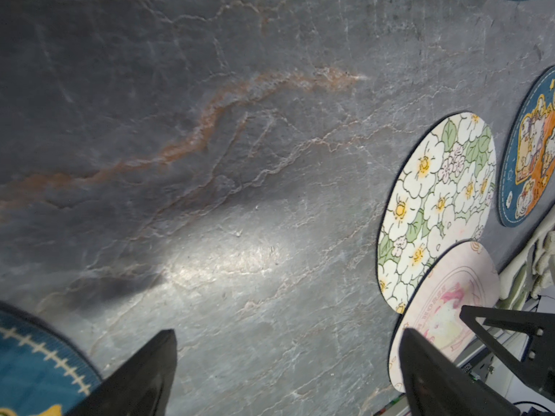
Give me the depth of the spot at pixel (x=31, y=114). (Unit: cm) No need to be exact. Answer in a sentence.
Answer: Along the camera's viewing axis, the spot at pixel (x=31, y=114) is 8 centimeters out.
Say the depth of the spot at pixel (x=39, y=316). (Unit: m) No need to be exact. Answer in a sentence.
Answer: From the lens, the spot at pixel (x=39, y=316) is about 0.10 meters away.
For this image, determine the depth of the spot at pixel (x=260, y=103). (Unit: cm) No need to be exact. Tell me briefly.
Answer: The depth of the spot at pixel (x=260, y=103) is 12 centimeters.
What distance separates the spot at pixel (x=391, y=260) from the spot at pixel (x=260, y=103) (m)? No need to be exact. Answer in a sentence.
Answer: The estimated distance from the spot at pixel (x=260, y=103) to the spot at pixel (x=391, y=260) is 0.16 meters.
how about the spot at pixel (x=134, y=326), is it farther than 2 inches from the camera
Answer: Yes
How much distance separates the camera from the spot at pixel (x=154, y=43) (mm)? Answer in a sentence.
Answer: Seen from the camera, the spot at pixel (x=154, y=43) lies at a depth of 92 millimeters.
